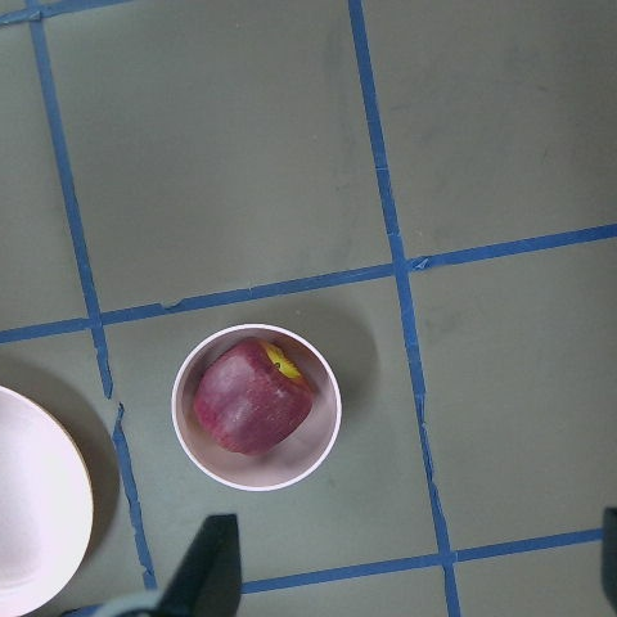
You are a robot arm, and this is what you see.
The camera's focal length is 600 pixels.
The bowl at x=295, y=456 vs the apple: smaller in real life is the apple.
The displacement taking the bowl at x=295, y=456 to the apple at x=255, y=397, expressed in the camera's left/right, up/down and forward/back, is 2.4cm left, 4.9cm up and 3.2cm back.
